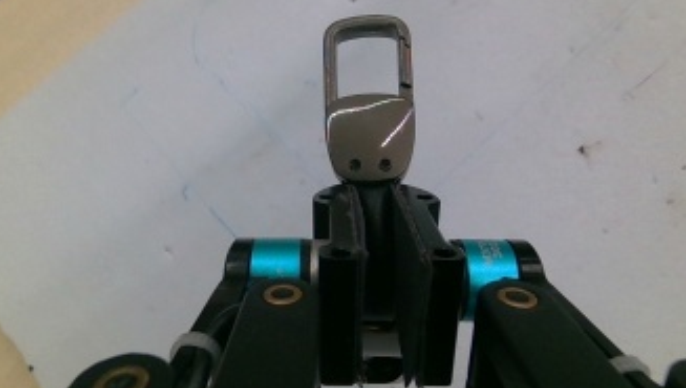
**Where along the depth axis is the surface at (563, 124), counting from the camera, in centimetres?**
24.9 cm.

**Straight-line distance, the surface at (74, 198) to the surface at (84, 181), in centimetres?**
approx 1.1 cm

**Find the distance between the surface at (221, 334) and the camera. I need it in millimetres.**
About 71 mm.

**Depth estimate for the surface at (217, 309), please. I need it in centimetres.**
7.5 cm.

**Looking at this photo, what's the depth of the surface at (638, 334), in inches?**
Approximately 8.9 in.

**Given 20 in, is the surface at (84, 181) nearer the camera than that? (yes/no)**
yes

